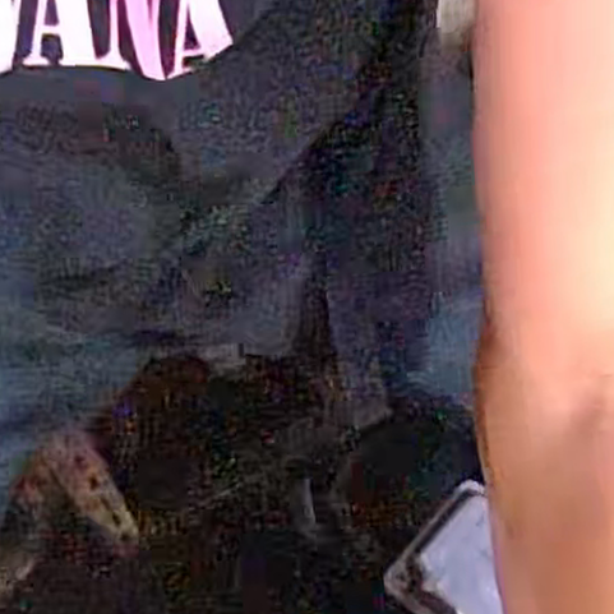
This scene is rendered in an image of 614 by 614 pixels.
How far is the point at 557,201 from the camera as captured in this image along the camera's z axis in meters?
0.269

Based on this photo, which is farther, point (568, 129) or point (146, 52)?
point (146, 52)

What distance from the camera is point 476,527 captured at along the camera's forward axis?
1.544ft

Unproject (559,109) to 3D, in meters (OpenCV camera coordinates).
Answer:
(0.069, -0.054, 0.265)

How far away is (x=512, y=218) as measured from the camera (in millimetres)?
279

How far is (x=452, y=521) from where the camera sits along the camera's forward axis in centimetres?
47.0

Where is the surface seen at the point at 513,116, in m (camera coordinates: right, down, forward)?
(0.058, -0.054, 0.275)

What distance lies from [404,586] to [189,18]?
0.294 metres

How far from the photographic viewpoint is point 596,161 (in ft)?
0.859

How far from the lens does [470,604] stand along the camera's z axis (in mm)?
456

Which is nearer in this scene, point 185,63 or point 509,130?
point 509,130

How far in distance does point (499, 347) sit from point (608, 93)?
7.9 centimetres

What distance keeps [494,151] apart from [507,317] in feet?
0.159

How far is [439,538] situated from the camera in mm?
468

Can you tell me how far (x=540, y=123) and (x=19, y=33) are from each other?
0.531 feet

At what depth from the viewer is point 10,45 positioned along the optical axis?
29.8cm

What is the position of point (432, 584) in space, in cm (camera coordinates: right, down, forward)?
(6.0, 13.3, 46.0)

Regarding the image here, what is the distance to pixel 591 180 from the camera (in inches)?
10.36

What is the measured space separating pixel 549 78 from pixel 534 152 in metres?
0.020
